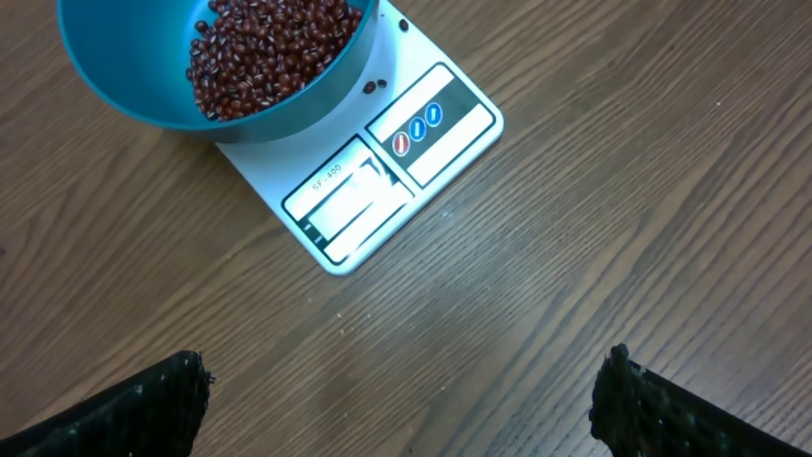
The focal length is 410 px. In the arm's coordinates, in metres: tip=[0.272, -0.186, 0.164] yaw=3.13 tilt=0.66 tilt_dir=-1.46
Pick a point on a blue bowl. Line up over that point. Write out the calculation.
Blue bowl: at (128, 37)
Where the gripper would land: (430, 336)
Offset right in the picture ≈ -0.171 m
Offset up in the picture ≈ 0.167 m
Picture right, in the arm's axes = (cos(yaw), sin(yaw)) = (cos(3.13), sin(3.13)) = (-1.000, 0.012)
Picture up, in the arm's axes = (-sin(yaw), cos(yaw)) = (-0.012, -1.000)
Move = offset right × picture right + offset up × picture up = -0.171 × (-1.000, 0.012) + 0.167 × (-0.012, -1.000) = (0.169, -0.169) m
New position = tip + move = (0.272, -0.186) + (0.169, -0.169) = (0.441, -0.355) m
Distance to move = √(0.169² + (-0.169)²) = 0.239 m
Lined up already (within 0.02 m)? 0.239 ≥ 0.02, so no
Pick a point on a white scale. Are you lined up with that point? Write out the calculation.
White scale: at (348, 177)
Where the gripper would land: (430, 336)
Offset right in the picture ≈ -0.052 m
Offset up in the picture ≈ 0.099 m
Picture right, in the arm's axes = (cos(yaw), sin(yaw)) = (cos(3.13), sin(3.13)) = (-1.000, 0.012)
Picture up, in the arm's axes = (-sin(yaw), cos(yaw)) = (-0.012, -1.000)
Move = offset right × picture right + offset up × picture up = -0.052 × (-1.000, 0.012) + 0.099 × (-0.012, -1.000) = (0.051, -0.100) m
New position = tip + move = (0.272, -0.186) + (0.051, -0.100) = (0.323, -0.286) m
Distance to move = √(0.051² + (-0.100)²) = 0.112 m
Lined up (within 0.02 m)? 0.112 ≥ 0.02, so no
